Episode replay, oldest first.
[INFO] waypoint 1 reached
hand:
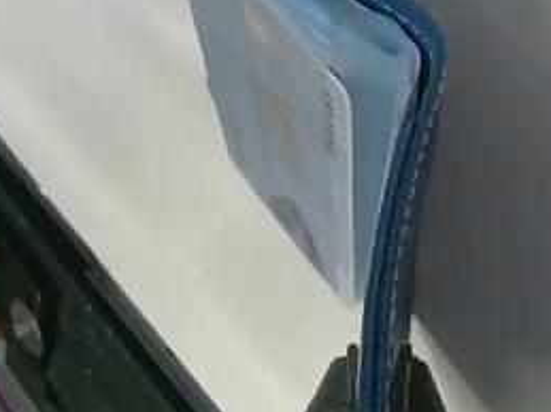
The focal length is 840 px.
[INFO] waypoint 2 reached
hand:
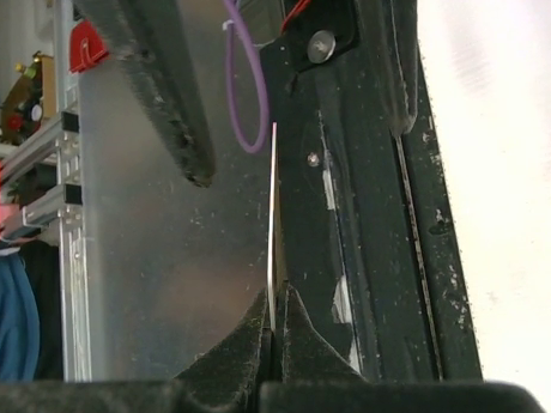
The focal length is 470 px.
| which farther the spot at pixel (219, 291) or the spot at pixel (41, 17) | The spot at pixel (41, 17). |
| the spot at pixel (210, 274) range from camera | 503 mm. |
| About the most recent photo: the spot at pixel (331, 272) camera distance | 398 mm. |
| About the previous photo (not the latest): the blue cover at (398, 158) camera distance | 115 mm. |
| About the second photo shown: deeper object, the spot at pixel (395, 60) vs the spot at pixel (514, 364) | The spot at pixel (514, 364). |
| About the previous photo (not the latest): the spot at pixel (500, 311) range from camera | 182 mm. |
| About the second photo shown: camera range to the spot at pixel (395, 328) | 352 mm. |
